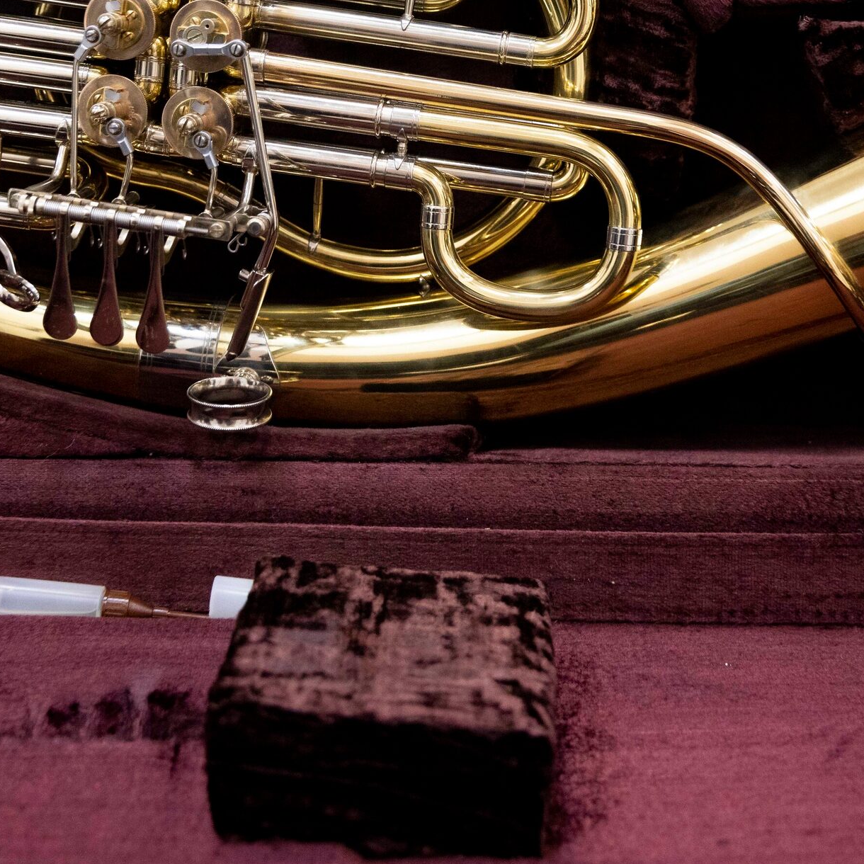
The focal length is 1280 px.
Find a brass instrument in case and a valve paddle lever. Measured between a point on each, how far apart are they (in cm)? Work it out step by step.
Brass instrument in case: at (231, 122), depth ≈ 55.8 cm
Valve paddle lever: at (59, 291), depth ≈ 54.4 cm
Difference in the image plane ≈ 10.2 cm
Depth difference = 55.8 - 54.4 = 1.4 cm
Straight-line distance = √(difference in the image plane² + depth difference²) = √(10.2² + 1.4²) = 10.3 cm
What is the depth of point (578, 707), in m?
0.545
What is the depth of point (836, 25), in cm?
60.7
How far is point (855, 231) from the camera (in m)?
0.604
